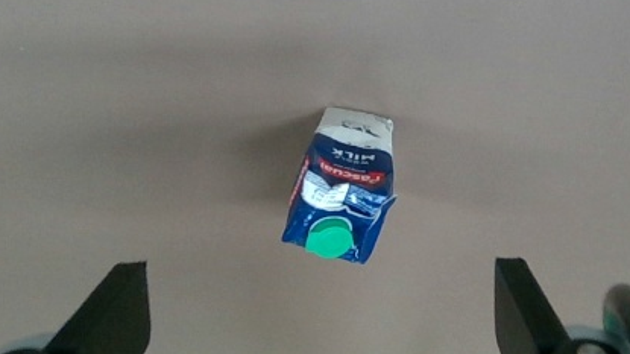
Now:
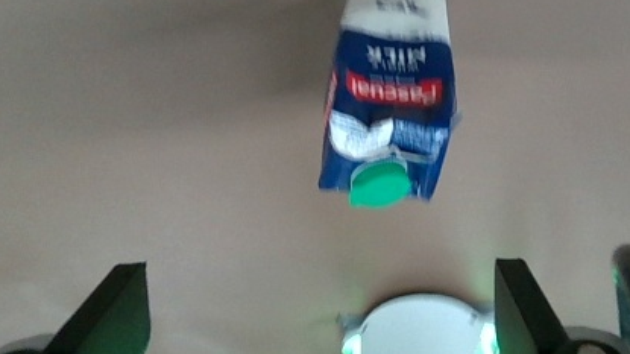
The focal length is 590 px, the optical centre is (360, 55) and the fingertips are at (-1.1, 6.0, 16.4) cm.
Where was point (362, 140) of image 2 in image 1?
[325, 195]
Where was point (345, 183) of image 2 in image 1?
[302, 237]
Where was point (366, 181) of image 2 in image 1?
[321, 230]
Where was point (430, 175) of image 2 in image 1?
[367, 238]
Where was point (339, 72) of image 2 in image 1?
[312, 155]
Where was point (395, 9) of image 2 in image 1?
[355, 130]
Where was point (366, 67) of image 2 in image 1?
[331, 157]
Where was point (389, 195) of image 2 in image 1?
[336, 245]
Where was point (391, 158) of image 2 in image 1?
[342, 214]
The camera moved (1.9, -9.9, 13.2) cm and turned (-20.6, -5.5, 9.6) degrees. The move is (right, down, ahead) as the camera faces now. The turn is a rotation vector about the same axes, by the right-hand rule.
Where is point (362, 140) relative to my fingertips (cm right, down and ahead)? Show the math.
Match in image 1: (325, 195)
Lens distortion: small
Corrected for the turn = (325, 195) rotated by (20.6, 5.5, -9.6) degrees = (388, -20)
Parallax in y = -20 - 140 = -160 px
Pixels from centre = -20 - 55 = -75 px
Depth = (focal length * move down - pixels from centre * move ahead) / parallax = (590 * (-9.9) - (-75) * 13.2) / (-160) = (-5841 - (-990)) / (-160) = -4851 / (-160) = 30.3 cm
Right of the camera = (x - centre x) * depth / focal length = (362 - 360) * 30.3 / 590 = 0.1 cm
Down from the camera = (y - centre y) * depth / focal length = (140 - 55) * 30.3 / 590 = 4.4 cm
Offset = (right, down, depth) - fingertips = (0.1, 4.4, 30.3) - (-1.1, 6.0, 16.4) = (1.2, -1.6, 13.9) cm
Would the fingertips close on that exact spot? no
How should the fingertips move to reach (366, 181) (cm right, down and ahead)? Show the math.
Match in image 1: (321, 230)
Lens distortion: small
Corrected for the turn = (321, 230) rotated by (20.6, 5.5, -9.6) degrees = (390, 13)
Parallax in y = 13 - 181 = -168 px
Pixels from centre = 13 - 55 = -42 px
Depth = (focal length * move down - pixels from centre * move ahead) / parallax = (590 * (-9.9) - (-42) * 13.2) / (-168) = (-5841 - (-554.4)) / (-168) = -5286.6 / (-168) = 31.5 cm
Right of the camera = (x - centre x) * depth / focal length = (366 - 360) * 31.5 / 590 = 0.3 cm
Down from the camera = (y - centre y) * depth / focal length = (181 - 55) * 31.5 / 590 = 6.7 cm
Offset = (right, down, depth) - fingertips = (0.3, 6.7, 31.5) - (-1.1, 6.0, 16.4) = (1.4, 0.7, 15.1) cm
Would the fingertips close on that exact spot? no
